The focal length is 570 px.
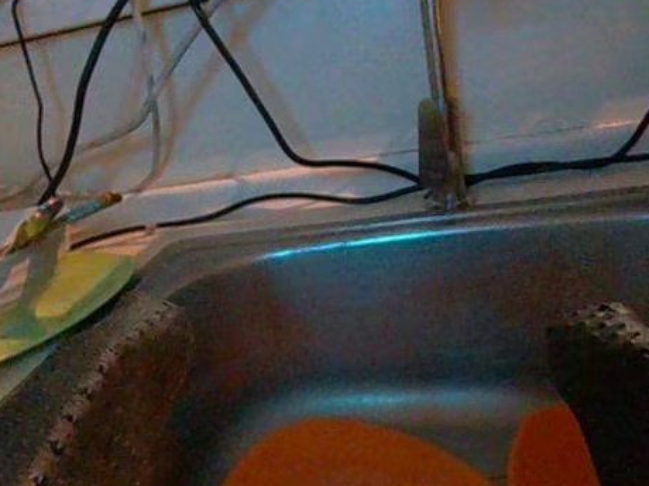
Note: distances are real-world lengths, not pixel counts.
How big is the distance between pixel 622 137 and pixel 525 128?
0.08 metres

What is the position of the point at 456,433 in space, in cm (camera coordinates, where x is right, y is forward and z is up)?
(10.9, 45.8, -15.7)

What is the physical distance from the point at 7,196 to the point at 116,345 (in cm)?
60.4

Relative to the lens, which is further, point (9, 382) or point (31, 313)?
point (31, 313)

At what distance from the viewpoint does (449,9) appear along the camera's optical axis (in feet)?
1.54

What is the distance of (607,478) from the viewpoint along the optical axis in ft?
0.27

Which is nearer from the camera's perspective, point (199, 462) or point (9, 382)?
point (9, 382)

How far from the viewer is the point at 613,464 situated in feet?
0.27

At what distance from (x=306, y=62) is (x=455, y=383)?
306 millimetres

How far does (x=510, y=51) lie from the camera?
18.89 inches

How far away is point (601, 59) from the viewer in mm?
470

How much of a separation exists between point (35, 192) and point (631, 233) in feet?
1.82

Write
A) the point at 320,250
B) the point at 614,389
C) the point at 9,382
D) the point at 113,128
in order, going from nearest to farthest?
the point at 614,389 → the point at 9,382 → the point at 320,250 → the point at 113,128

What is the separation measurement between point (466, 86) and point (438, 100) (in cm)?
6.6

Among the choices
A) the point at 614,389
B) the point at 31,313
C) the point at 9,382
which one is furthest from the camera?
the point at 31,313

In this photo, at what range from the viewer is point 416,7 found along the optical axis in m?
0.47

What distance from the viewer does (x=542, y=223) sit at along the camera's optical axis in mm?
432

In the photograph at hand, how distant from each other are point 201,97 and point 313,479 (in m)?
0.35

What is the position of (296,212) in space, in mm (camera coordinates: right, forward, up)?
(-26, 545, 29)

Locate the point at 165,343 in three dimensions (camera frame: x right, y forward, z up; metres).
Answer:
(-0.025, 0.091, -0.016)

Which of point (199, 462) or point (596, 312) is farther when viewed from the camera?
point (199, 462)

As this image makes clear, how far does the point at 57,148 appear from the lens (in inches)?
22.26

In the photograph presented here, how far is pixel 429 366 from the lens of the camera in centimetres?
48.6
